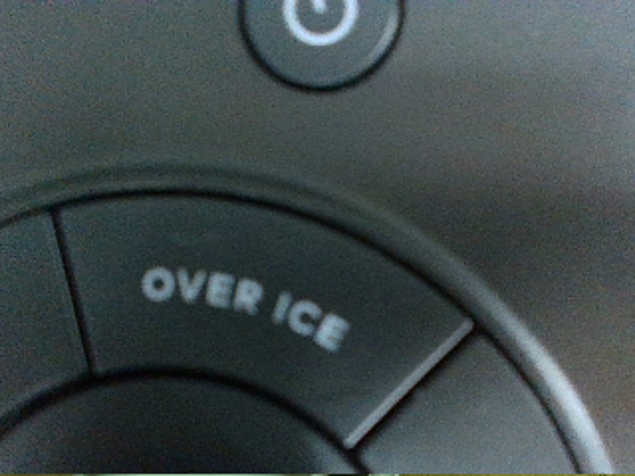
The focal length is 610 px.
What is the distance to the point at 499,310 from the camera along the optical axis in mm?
44

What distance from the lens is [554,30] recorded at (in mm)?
45

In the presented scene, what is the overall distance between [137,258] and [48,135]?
12 millimetres

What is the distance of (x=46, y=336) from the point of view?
4.6 centimetres

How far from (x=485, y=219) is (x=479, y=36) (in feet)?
0.045

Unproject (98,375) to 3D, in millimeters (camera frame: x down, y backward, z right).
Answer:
(10, -46, -17)

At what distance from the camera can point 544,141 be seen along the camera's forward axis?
0.045 m

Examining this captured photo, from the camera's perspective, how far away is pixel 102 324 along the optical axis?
0.151ft

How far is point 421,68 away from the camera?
0.046m

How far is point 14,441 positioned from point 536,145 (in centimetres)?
4.5

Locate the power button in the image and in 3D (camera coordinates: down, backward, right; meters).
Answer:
(322, 24), at (-0.016, -0.046, 0.000)

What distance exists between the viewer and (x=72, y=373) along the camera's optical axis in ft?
0.152

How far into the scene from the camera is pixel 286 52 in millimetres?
46

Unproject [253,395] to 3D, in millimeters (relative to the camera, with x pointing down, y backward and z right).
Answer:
(12, -45, -6)

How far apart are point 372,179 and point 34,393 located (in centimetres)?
3.0
